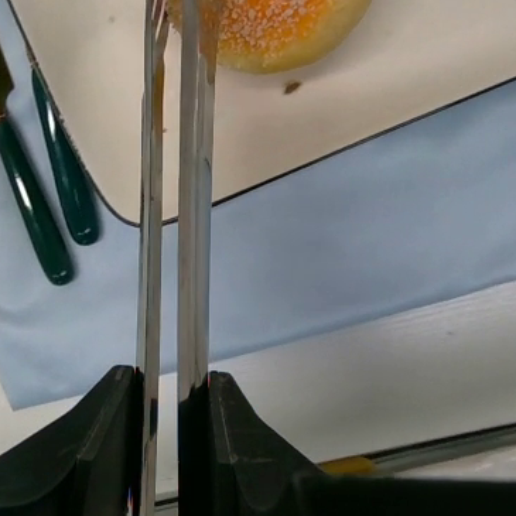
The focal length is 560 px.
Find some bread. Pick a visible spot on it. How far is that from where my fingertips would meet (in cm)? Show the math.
Where the fingertips would meet: at (168, 381), depth ~ 14.9 cm
Bread: at (283, 20), depth ~ 18.6 cm
Ahead = object depth - fingertip depth = 18.6 - 14.9 = 3.7 cm
Right of the fingertips ~ 3.7 cm
Down from the fingertips ~ -11.8 cm
Straight-line distance = sqrt(ahead**2 + right**2 + down**2) = sqrt(3.7**2 + 3.7**2 + (-11.8)**2) = 12.9 cm
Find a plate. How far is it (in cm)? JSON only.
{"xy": [437, 38], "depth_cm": 23.5}
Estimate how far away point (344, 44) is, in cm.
23.9
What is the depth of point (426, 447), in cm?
31.1
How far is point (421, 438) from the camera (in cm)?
31.0
